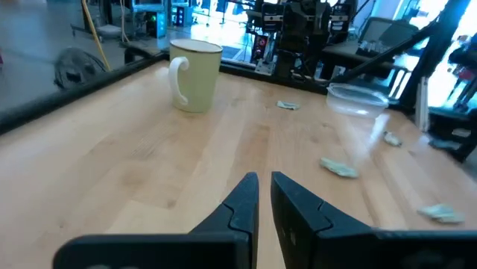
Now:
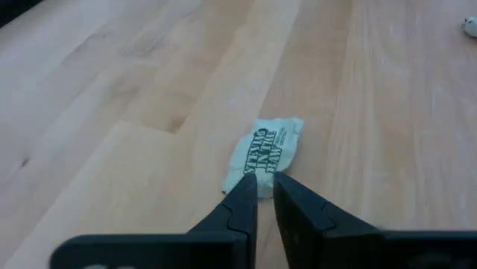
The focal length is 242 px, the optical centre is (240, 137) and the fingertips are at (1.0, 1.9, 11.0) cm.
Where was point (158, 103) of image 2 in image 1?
[157, 191]
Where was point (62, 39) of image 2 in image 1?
[77, 143]
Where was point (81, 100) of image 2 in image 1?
[100, 185]
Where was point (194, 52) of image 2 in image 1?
[177, 161]
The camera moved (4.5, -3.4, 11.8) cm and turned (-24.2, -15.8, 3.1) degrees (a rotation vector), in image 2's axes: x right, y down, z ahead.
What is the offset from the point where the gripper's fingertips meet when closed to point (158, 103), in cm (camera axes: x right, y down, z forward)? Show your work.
Match in image 1: (157, 191)
Lens distortion: small
Without the rotation = (157, 191) rotated by (24.2, 15.8, -3.1) degrees = (228, 89)
Parallax in x = 228 − 158 = 70 px
Pixels from centre = 228 − 240 = -12 px
Depth = (focal length × move right − pixels from centre × move ahead) ÷ parallax = (242 × 4.5 − (-12) × 11.8) ÷ 70 = (1089 − (-141.6)) ÷ 70 = 1230.6 ÷ 70 = 17.6 cm
Right of the camera = (x − centre x) × depth ÷ focal length = (158 − 240) × 17.6 ÷ 242 = -6.0 cm
Down from the camera = (y − centre y) × depth ÷ focal length = (103 − 137) × 17.6 ÷ 242 = -2.5 cm
From the fingertips = (right, down, depth) − fingertips = (-6.0, -2.5, 17.6) − (1.0, 1.9, 11.0) = (-7.0, -4.4, 6.6) cm
If I closed now, would that point be between the fingertips? no
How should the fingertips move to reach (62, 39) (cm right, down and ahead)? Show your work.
Match in image 1: (77, 143)
Lens distortion: small
Without the rotation = (77, 143) rotated by (24.2, 15.8, -3.1) degrees = (151, 48)
Parallax in x = 151 − 62 = 89 px
Pixels from centre = 151 − 240 = -89 px
Depth = (focal length × move right − pixels from centre × move ahead) ÷ parallax = (242 × 4.5 − (-89) × 11.8) ÷ 89 = (1089 − (-1050.2)) ÷ 89 = 2139.2 ÷ 89 = 24.0 cm
Right of the camera ≈ -17.9 cm
Down from the camera ≈ -9.7 cm
From the fingertips = (right, down, depth) − fingertips = (-17.9, -9.7, 24.0) − (1.0, 1.9, 11.0) = (-18.9, -11.6, 13.0) cm
If I closed now, would that point be between the fingertips? no
